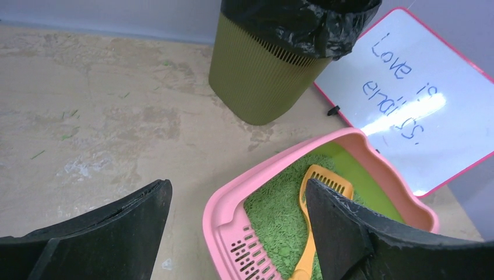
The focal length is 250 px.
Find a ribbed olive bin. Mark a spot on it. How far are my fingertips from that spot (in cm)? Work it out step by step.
Where the fingertips would meet: pixel (237, 184), depth ≈ 14.8 cm
Ribbed olive bin: pixel (261, 76), depth ≈ 46.1 cm
Forward = object depth - fingertip depth = 46.1 - 14.8 = 31.3 cm
Right of the fingertips ≈ 2.8 cm
Down from the fingertips ≈ -14.7 cm
Straight-line distance = √(forward² + right² + down²) = √(31.3² + 2.8² + (-14.7)²) = 34.7 cm
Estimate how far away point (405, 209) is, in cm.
45.7
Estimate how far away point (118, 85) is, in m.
0.521
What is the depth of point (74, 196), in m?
0.387
